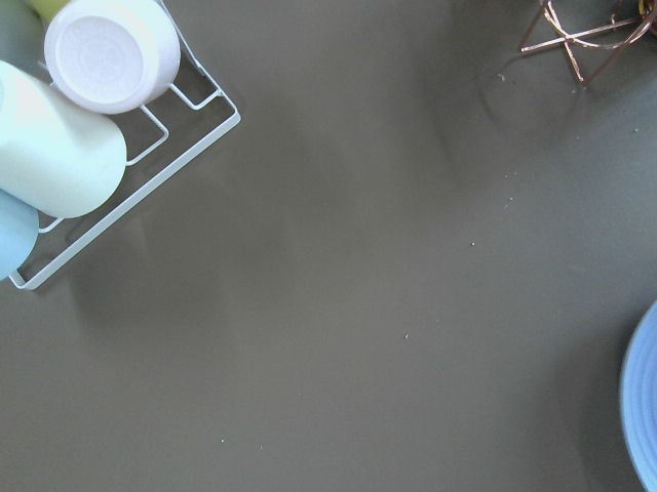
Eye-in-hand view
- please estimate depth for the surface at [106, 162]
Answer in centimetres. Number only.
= 30.2
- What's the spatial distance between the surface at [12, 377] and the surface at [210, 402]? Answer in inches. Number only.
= 6.4
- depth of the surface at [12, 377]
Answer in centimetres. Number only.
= 38.2
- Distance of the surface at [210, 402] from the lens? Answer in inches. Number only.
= 14.6
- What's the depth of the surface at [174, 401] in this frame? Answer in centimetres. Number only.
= 37.3
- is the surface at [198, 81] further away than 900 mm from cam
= Nope
